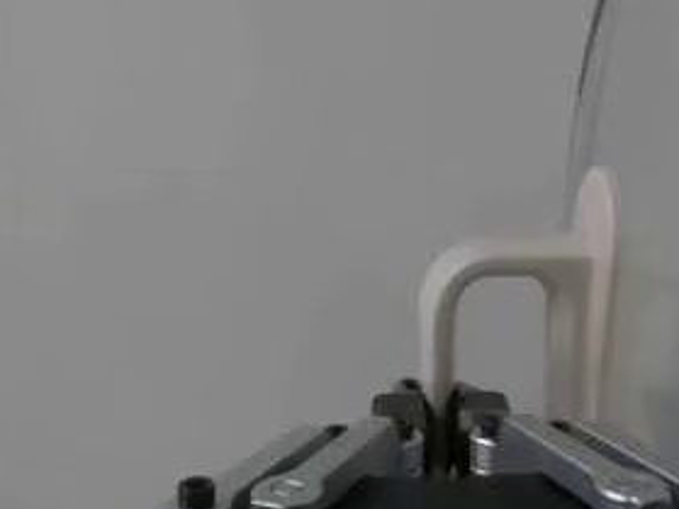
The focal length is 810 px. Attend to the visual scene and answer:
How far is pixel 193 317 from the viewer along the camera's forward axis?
56.5 cm

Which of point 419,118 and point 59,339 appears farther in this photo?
point 59,339

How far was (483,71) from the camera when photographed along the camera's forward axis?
495 mm

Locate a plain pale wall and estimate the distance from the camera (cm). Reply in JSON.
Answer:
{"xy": [45, 74], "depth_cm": 52.4}

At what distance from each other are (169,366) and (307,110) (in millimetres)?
208

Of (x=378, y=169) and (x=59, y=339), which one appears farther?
(x=59, y=339)

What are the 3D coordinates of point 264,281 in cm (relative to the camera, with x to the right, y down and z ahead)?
(-5.0, 1.8, 55.2)

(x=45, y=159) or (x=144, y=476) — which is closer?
(x=45, y=159)

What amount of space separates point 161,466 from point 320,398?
0.13 metres

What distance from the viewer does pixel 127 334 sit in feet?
1.88

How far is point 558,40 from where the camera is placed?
1.589 ft

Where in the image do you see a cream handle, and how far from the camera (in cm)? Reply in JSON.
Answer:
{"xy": [512, 315], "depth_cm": 54.4}

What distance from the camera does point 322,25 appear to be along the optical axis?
494mm

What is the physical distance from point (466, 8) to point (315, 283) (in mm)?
205

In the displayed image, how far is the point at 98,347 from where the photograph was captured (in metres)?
0.58

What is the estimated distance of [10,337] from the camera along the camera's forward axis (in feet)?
1.92

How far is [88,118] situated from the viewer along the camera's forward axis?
0.53m

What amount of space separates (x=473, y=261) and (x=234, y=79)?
324 mm

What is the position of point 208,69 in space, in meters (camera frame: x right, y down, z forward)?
(-0.082, -0.117, 0.510)
